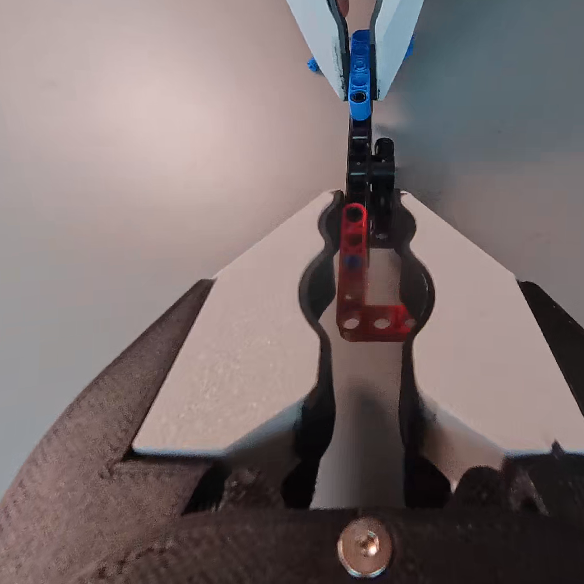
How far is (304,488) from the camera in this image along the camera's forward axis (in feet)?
0.505

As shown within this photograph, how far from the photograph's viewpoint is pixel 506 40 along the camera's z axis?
0.165 meters

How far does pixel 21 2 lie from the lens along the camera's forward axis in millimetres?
276

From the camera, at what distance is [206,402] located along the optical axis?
0.249ft

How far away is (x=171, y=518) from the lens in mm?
63

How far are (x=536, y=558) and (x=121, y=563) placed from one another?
0.045 m

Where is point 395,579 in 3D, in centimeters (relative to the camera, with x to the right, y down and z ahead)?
(1.2, 3.0, 5.0)

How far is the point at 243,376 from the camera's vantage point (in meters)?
0.079

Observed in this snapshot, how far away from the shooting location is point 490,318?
0.082 metres

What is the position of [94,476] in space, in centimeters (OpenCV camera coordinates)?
(-2.5, 2.4, 6.9)

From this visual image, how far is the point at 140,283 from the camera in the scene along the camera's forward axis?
19.7 cm

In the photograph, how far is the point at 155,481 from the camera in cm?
6.8

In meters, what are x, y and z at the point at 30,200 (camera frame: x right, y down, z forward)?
(-0.117, -0.045, 0.229)
